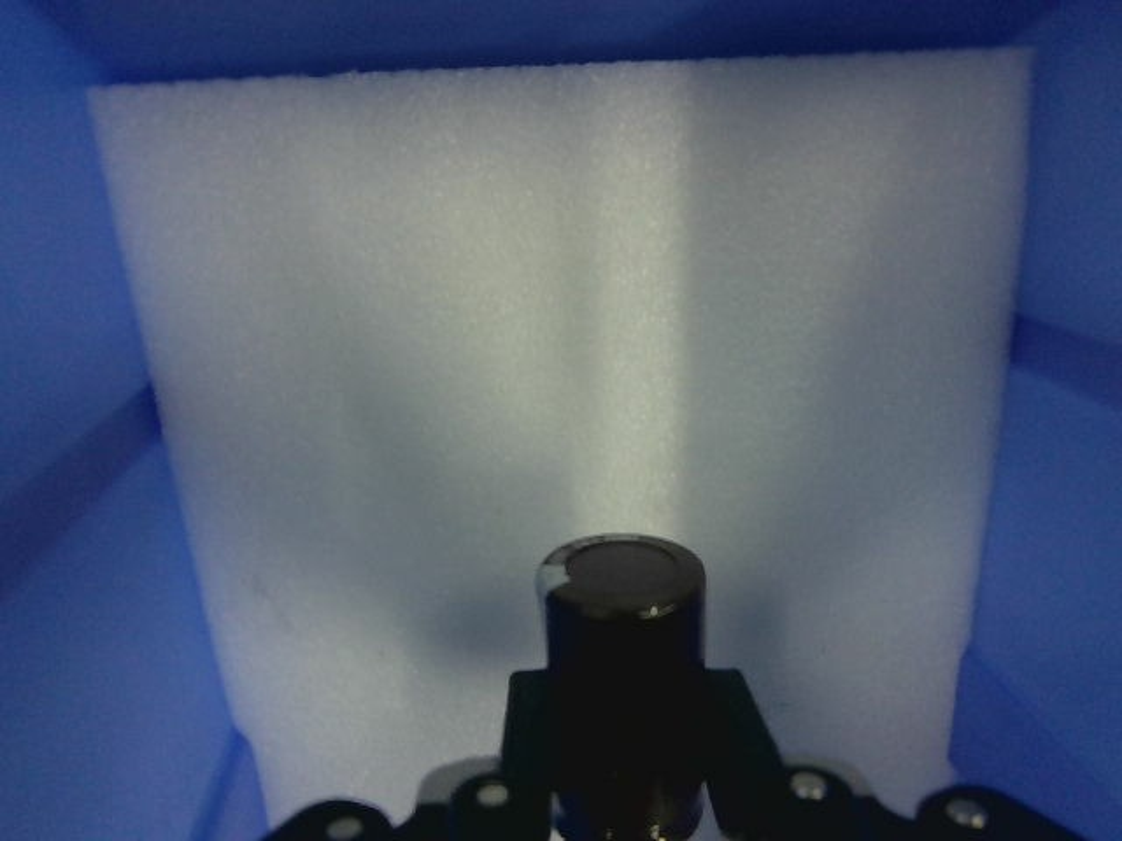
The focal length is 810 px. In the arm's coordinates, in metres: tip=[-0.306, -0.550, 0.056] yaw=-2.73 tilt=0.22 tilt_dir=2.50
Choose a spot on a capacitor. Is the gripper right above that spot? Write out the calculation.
Capacitor: pixel (621, 640)
Going straight down, the gripper lands at: (626, 719)
Offset right in the image ≈ -0.003 m
Offset up in the image ≈ 0.028 m
Image right, in the arm's axes = (cos(yaw), sin(yaw)) = (cos(-2.73), sin(-2.73)) = (-0.916, -0.400)
Image up, in the arm's axes = (-sin(yaw), cos(yaw)) = (0.400, -0.916)
Move = offset right × image right + offset up × image up = -0.003 × (-0.916, -0.400) + 0.028 × (0.400, -0.916) = (0.014, -0.024) m
New position = tip + move = (-0.306, -0.550) + (0.014, -0.024) = (-0.292, -0.574) m
Length of the move = √(0.014² + (-0.024)²) = 0.028 m
Lined up (within 0.02 m)? 0.028 ≥ 0.02, so no
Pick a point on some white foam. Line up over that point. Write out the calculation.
White foam: pixel (528, 296)
Going straight down, the gripper lands at: (626, 719)
Offset right in the image ≈ -0.013 m
Offset up in the image ≈ 0.078 m
Image right, in the arm's axes = (cos(yaw), sin(yaw)) = (cos(-2.73), sin(-2.73)) = (-0.916, -0.400)
Image up, in the arm's axes = (-sin(yaw), cos(yaw)) = (0.400, -0.916)
Move = offset right × image right + offset up × image up = -0.013 × (-0.916, -0.400) + 0.078 × (0.400, -0.916) = (0.043, -0.066) m
New position = tip + move = (-0.306, -0.550) + (0.043, -0.066) = (-0.263, -0.616) m
Length of the move = √(0.043² + (-0.066)²) = 0.079 m
Lined up before the move (within 0.02 m)? 0.079 ≥ 0.02, so no
